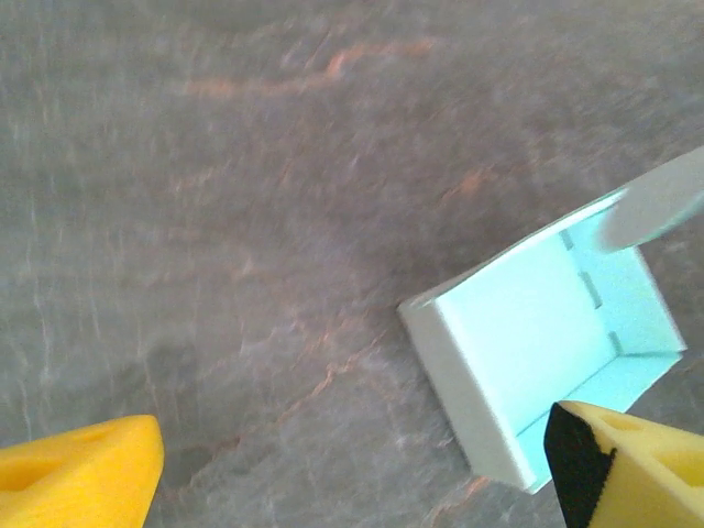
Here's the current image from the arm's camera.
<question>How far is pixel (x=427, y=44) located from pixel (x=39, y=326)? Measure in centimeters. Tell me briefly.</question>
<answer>Roughly 28.3cm.</answer>
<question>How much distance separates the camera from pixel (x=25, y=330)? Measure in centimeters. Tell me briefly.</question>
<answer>17.8cm from the camera.</answer>
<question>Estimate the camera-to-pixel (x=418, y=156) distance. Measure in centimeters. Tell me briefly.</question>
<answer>Its depth is about 27.4cm.</answer>
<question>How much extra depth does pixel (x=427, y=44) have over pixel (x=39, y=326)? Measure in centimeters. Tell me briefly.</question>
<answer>Roughly 11.9cm farther from the camera.</answer>
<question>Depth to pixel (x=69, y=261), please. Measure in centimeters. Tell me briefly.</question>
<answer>Looks like 18.9cm.</answer>
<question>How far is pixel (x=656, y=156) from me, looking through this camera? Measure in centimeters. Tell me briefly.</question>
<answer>Around 37.1cm.</answer>
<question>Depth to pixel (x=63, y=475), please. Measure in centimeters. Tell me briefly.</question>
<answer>Depth: 6.6cm.</answer>
